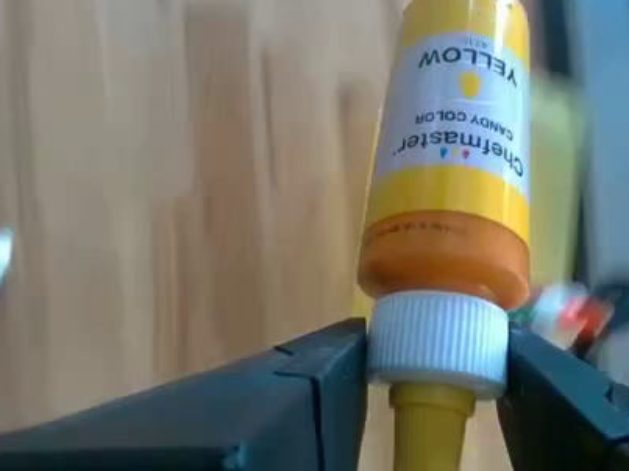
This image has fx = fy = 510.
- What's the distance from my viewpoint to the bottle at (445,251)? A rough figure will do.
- I'd estimate 9cm.
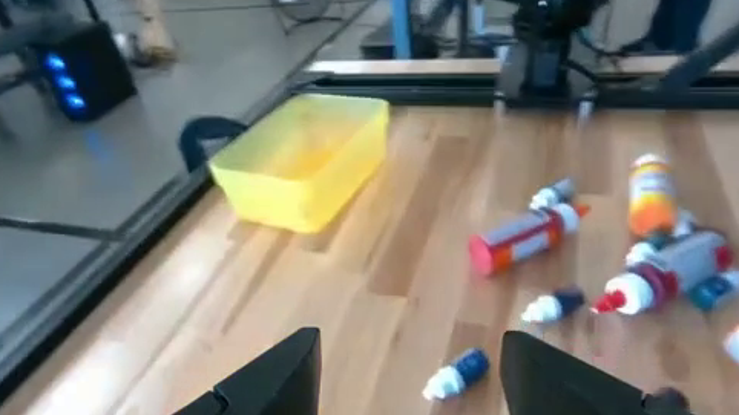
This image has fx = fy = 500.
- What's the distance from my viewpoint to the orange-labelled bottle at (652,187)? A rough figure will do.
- I'd estimate 44cm.
